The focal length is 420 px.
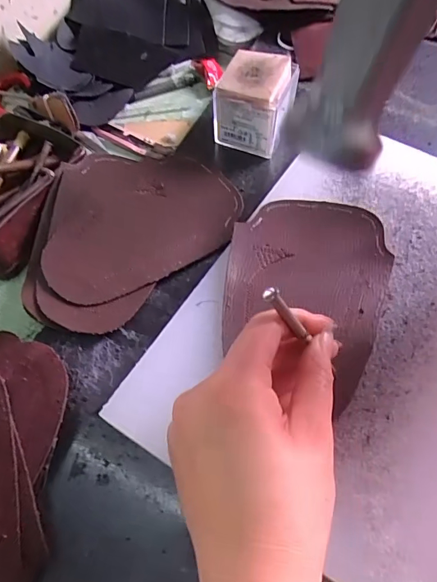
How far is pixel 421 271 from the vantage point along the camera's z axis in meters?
0.280

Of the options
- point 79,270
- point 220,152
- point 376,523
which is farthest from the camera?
point 220,152

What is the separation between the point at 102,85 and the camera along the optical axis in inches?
17.16

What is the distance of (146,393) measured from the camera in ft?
0.778

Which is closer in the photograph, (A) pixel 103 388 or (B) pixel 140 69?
(A) pixel 103 388

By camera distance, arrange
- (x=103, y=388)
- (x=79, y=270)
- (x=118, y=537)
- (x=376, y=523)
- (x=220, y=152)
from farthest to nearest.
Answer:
(x=220, y=152)
(x=79, y=270)
(x=103, y=388)
(x=118, y=537)
(x=376, y=523)

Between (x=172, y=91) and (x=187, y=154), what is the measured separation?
0.417 ft

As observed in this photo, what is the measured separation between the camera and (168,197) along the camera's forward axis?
1.109 ft

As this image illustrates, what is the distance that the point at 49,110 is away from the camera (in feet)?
1.308

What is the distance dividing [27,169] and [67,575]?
296 mm

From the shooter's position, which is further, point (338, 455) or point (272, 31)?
point (272, 31)

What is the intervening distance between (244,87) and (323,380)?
0.247 m

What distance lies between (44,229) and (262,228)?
0.555ft

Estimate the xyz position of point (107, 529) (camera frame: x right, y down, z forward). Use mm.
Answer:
(-63, 135, 230)

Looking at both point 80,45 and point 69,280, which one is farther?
point 80,45

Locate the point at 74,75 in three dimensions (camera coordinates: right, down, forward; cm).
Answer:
(-14.5, -21.7, 43.6)

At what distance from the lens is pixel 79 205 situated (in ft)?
1.085

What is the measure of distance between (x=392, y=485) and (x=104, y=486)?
16.2 cm

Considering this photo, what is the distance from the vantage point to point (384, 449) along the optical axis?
0.223 m

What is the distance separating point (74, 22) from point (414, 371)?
0.498 meters

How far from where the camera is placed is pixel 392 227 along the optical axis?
29.7 centimetres

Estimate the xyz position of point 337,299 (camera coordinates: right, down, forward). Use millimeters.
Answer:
(77, 6, 266)

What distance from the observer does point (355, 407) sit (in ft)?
0.769
